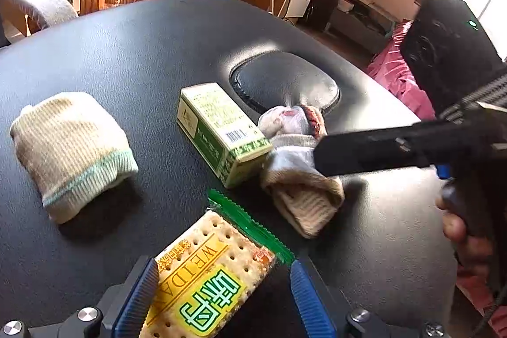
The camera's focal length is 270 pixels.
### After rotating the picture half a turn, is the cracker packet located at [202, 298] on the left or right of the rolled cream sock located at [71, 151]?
left

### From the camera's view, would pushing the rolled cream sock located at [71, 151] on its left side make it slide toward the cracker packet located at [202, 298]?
yes

